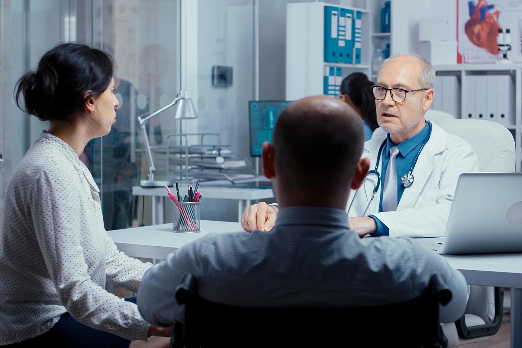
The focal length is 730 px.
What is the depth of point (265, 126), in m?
4.516
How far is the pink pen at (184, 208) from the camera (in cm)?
213.1
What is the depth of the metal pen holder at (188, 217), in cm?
213.5
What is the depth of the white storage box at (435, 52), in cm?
562.9
